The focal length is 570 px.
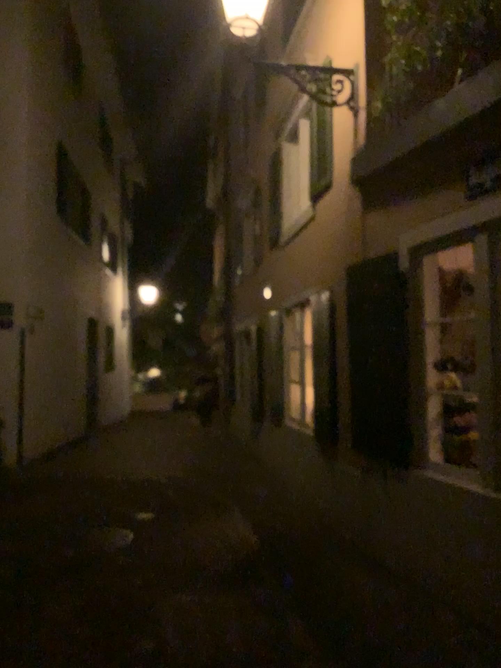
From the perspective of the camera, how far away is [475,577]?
325cm

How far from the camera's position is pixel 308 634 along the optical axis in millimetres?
3285

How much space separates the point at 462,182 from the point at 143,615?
333 cm

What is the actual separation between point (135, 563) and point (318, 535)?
157 centimetres

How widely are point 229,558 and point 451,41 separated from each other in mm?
3985

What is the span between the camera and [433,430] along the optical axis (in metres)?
3.93

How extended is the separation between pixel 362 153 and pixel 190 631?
353cm

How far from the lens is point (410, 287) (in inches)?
156

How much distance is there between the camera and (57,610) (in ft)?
12.1

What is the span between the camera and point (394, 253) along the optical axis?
416 centimetres

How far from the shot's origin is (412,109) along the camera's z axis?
3812 millimetres

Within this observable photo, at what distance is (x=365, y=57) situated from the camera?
459 centimetres

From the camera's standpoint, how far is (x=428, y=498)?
368cm

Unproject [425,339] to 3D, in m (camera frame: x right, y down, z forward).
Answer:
(1.23, 0.09, 3.96)

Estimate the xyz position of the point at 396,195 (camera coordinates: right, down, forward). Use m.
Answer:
(1.06, -0.94, 4.09)

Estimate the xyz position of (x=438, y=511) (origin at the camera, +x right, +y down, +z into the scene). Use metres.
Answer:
(1.19, 1.16, 3.57)
